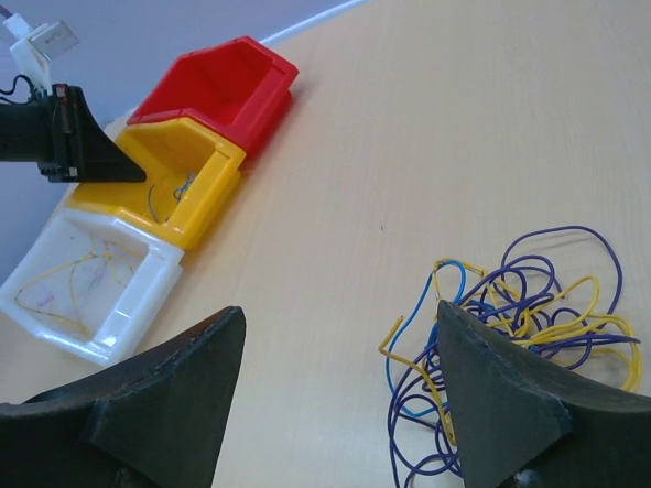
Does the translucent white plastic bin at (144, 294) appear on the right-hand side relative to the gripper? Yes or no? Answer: No
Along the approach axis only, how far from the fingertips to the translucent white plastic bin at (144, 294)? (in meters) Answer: 0.145 meters
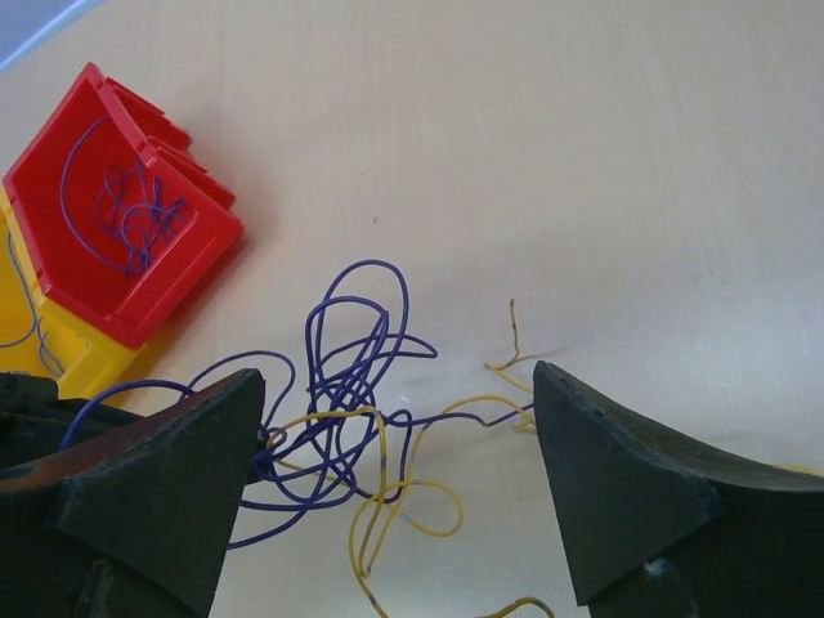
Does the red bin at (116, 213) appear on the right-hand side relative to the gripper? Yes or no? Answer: No
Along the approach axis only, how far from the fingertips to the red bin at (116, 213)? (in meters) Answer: 0.273 meters
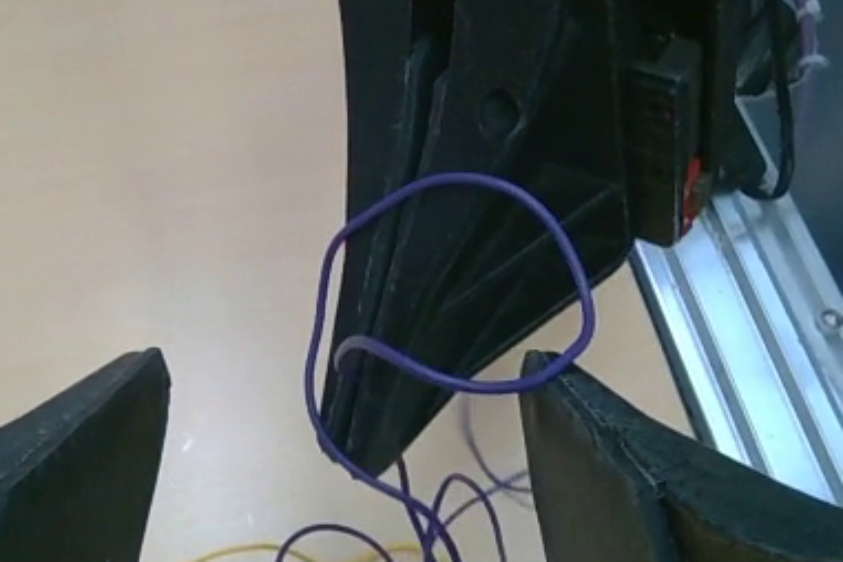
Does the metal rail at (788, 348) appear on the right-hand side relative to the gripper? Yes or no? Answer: Yes
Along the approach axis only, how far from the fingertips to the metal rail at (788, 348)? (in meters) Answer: 0.142 meters
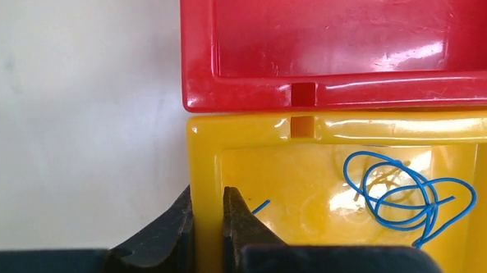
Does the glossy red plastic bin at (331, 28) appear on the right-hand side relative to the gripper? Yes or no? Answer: Yes
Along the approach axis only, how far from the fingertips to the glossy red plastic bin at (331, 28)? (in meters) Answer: 0.071 meters
